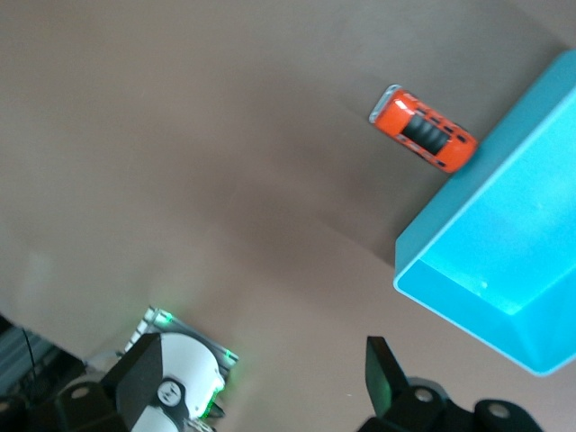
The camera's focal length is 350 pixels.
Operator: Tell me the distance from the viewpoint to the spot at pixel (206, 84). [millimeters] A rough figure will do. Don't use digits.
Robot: Four hundred fifty-eight millimetres.
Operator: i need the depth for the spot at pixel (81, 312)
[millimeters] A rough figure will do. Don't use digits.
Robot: Six hundred ninety-eight millimetres.
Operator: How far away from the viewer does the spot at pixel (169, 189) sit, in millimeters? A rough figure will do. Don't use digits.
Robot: Five hundred thirty-seven millimetres.
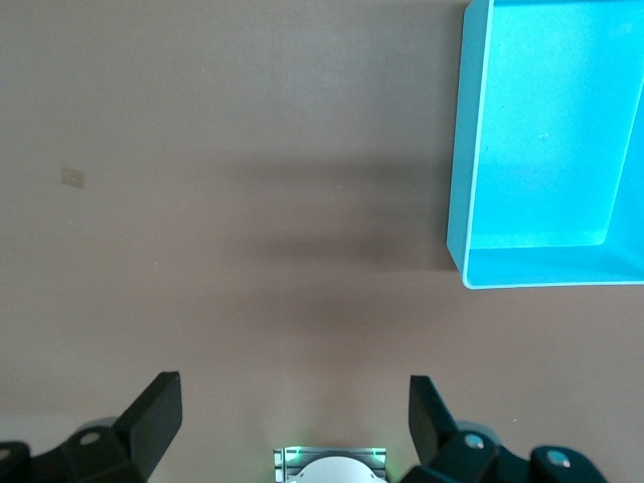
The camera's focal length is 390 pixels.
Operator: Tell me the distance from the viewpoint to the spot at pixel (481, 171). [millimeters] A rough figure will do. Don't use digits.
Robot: Five hundred five millimetres.
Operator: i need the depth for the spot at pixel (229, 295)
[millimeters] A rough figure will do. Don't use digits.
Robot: Five hundred seventy-one millimetres.
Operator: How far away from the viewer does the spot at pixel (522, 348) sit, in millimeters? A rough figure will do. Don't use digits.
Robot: Five hundred ninety-nine millimetres.
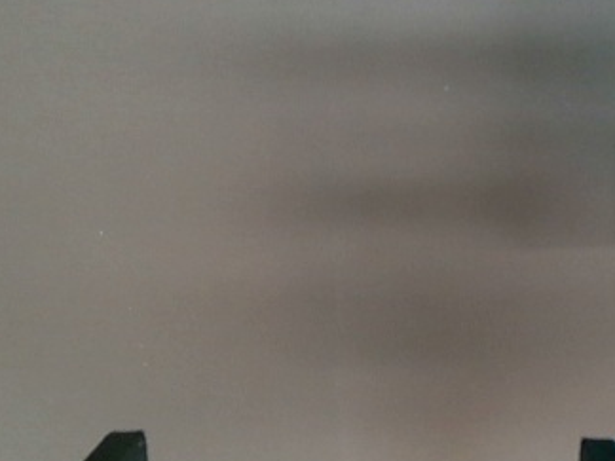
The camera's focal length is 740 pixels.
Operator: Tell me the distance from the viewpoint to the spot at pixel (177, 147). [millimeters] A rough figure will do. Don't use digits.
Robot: Five hundred forty-nine millimetres.
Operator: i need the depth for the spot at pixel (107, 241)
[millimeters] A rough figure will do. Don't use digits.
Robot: Five hundred eighty-nine millimetres.
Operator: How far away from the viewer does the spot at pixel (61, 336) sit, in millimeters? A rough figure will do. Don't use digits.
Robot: Six hundred twenty-nine millimetres.
